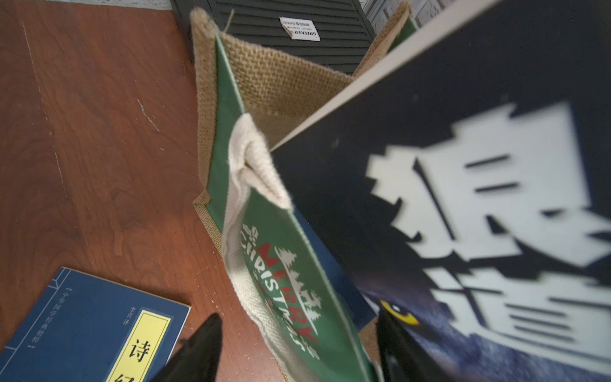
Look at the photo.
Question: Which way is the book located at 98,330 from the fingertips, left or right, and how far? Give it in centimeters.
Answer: 20.7 cm left

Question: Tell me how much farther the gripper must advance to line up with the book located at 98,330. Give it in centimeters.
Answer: approximately 7.4 cm

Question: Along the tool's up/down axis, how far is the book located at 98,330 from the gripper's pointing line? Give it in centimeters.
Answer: 12.6 cm down

